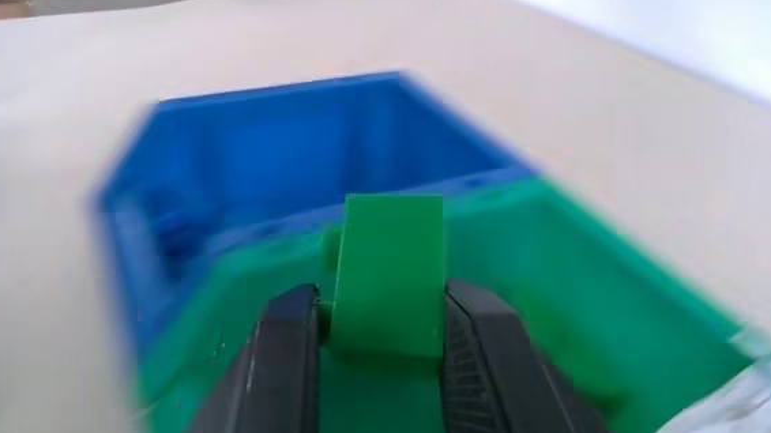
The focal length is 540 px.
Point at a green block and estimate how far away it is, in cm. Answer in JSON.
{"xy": [386, 278], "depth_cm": 9.3}
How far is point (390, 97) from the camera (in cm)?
30.5
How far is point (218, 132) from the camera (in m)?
0.271
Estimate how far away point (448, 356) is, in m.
0.082
